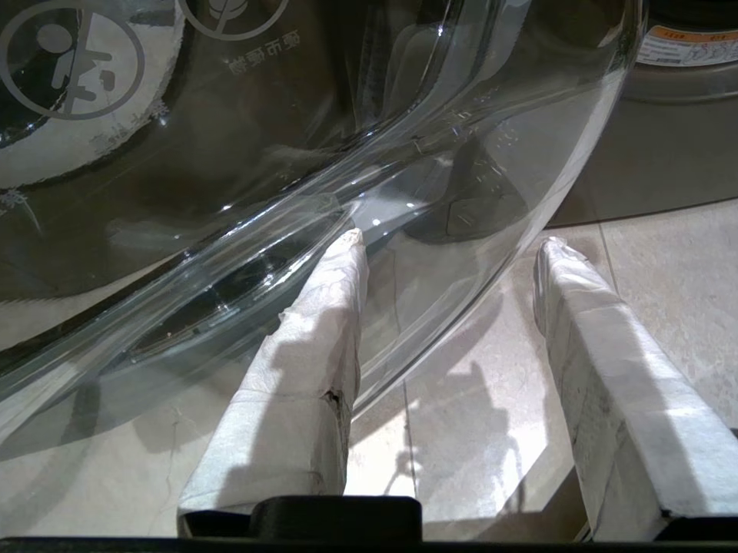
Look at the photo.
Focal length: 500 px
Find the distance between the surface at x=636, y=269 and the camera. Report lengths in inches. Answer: approx. 29.8 in
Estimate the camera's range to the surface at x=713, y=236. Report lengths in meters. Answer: approx. 0.760 m
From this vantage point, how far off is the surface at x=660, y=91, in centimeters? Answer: approx. 50.3 cm
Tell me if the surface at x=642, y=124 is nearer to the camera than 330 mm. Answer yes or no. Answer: no
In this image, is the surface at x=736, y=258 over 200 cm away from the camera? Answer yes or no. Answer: no
